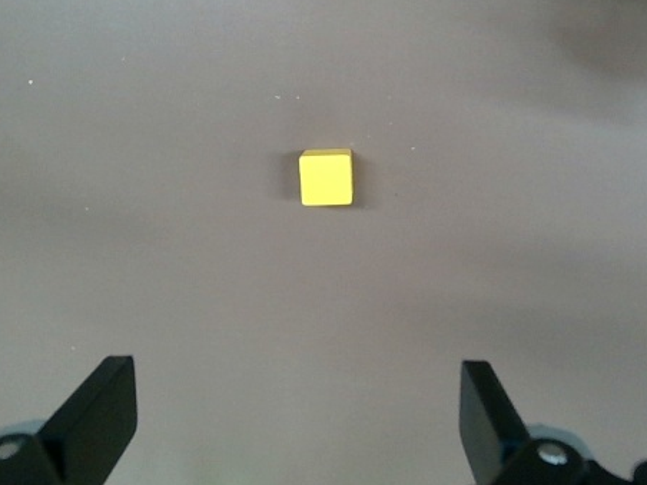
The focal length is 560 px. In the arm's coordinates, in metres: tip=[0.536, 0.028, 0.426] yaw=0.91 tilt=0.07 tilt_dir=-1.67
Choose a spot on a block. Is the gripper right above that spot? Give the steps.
Block: pixel (324, 178)
Where the gripper would land: (346, 174)
Gap right in the picture ≈ -0.022 m
Gap up in the picture ≈ -0.003 m
Picture right, in the arm's axes = (cos(yaw), sin(yaw)) = (cos(0.91), sin(0.91)) = (0.614, 0.790)
Picture up, in the arm's axes = (-sin(yaw), cos(yaw)) = (-0.790, 0.614)
Move = gap right × picture right + gap up × picture up = -0.022 × (0.614, 0.790) + (-0.003) × (-0.790, 0.614) = (-0.011, -0.019) m
New position = tip + move = (0.536, 0.028) + (-0.011, -0.019) = (0.525, 0.009) m
Distance to move = √((-0.011)² + (-0.019)²) = 0.022 m
Lined up (within 0.02 m)? 0.022 ≥ 0.02, so no
